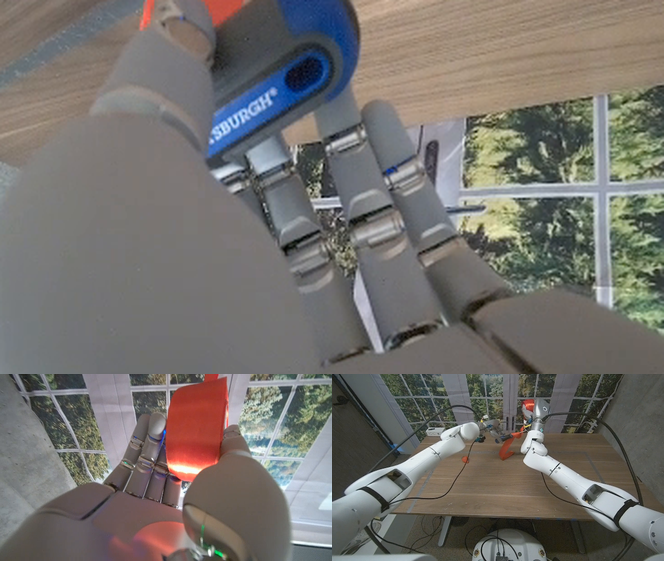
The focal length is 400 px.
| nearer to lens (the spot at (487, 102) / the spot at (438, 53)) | The spot at (438, 53). |
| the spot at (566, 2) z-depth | 322 mm. |
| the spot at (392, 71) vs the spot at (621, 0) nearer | The spot at (621, 0). |
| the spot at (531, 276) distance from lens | 376 mm. |
